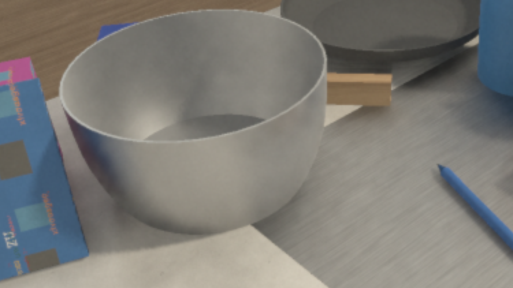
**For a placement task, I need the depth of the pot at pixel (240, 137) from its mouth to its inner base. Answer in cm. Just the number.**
9.0

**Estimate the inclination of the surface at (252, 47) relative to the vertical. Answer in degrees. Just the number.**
5

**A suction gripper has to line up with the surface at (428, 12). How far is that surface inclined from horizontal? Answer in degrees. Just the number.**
0

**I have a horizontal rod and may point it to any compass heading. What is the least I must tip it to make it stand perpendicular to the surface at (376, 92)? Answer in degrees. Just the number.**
0

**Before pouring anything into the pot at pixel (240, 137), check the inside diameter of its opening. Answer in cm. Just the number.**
18.3

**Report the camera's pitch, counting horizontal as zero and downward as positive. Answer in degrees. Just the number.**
35

